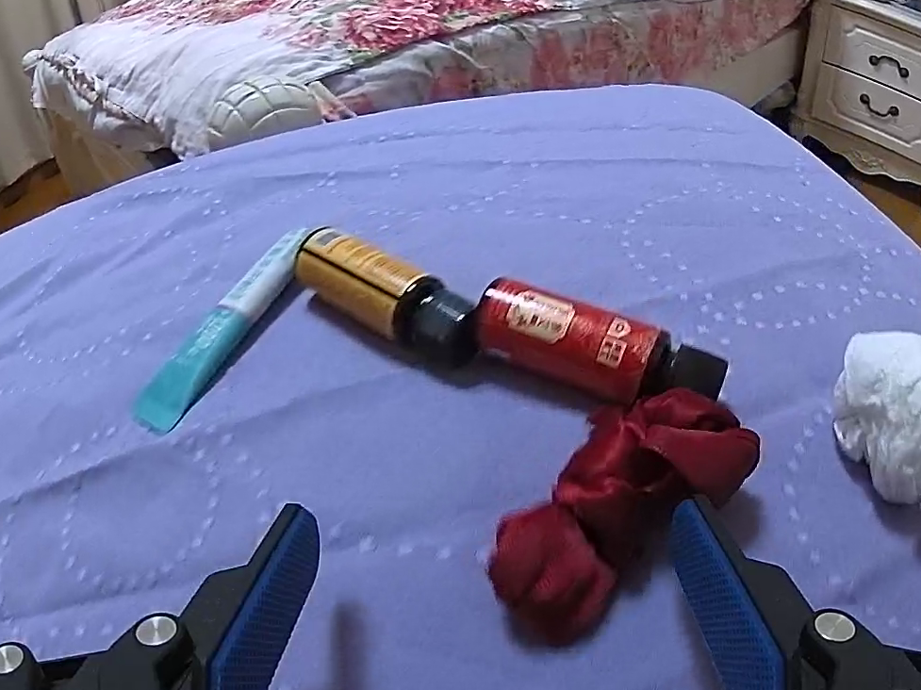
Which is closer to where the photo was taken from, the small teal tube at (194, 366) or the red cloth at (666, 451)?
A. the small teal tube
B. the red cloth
B.
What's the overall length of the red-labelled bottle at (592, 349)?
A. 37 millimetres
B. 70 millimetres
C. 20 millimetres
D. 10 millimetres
B.
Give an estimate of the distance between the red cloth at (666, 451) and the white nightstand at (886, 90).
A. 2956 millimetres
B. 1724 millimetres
B.
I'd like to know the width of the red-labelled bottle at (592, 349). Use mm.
23 millimetres.
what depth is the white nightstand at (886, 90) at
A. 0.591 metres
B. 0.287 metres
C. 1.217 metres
C.
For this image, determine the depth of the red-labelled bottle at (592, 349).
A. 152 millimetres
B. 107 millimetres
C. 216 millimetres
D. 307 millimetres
A.
